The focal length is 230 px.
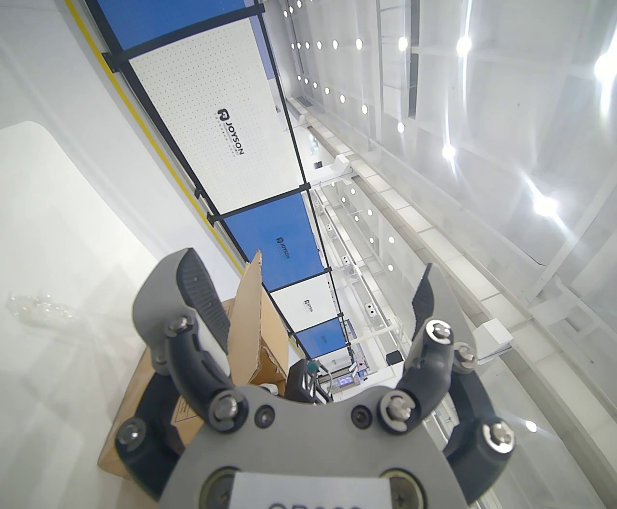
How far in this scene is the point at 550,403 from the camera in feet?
18.075

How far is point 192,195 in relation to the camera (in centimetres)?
226.0

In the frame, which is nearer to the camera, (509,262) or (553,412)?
(553,412)

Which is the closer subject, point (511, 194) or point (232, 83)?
point (232, 83)

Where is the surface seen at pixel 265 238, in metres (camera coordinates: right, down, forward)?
(-0.613, -0.208, 2.916)

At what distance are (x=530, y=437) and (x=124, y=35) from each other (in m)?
11.454

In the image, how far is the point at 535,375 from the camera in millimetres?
5862

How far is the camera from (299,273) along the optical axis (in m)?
3.486

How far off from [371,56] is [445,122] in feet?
14.953

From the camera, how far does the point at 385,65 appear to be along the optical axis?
9017mm

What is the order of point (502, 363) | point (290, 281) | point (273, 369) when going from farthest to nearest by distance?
point (502, 363)
point (290, 281)
point (273, 369)

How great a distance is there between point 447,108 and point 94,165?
9732 millimetres

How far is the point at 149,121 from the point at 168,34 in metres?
0.671

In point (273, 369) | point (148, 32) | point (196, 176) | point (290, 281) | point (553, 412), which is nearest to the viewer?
point (273, 369)

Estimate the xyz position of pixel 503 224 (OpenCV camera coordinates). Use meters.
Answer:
(6.082, -0.975, 7.175)

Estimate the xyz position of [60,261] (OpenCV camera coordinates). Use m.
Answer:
(-0.350, 0.009, 0.294)

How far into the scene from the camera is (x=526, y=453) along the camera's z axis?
6239mm

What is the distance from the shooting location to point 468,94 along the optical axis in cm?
675.5

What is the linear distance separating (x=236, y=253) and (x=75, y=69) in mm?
2130

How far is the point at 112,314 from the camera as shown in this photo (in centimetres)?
35.0

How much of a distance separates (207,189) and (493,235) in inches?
343.10

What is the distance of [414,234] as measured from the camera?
9440 millimetres

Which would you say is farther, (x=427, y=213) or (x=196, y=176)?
(x=427, y=213)
